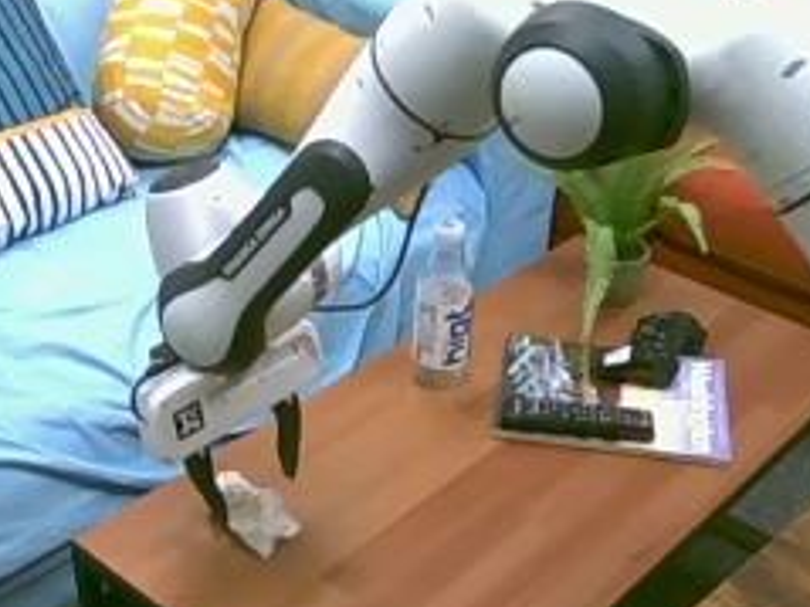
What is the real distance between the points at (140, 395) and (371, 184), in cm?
35.2
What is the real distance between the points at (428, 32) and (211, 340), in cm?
30.4
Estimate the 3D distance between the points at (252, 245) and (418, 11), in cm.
21.5
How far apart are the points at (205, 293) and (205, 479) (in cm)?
28.3
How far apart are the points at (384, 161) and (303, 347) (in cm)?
37.0
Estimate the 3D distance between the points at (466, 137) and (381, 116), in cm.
6.2
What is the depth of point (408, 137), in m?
0.951
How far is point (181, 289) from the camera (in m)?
1.067
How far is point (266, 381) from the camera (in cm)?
128.6
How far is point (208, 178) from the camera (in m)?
1.147
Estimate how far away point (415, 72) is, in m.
0.922
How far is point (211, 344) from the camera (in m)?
1.070
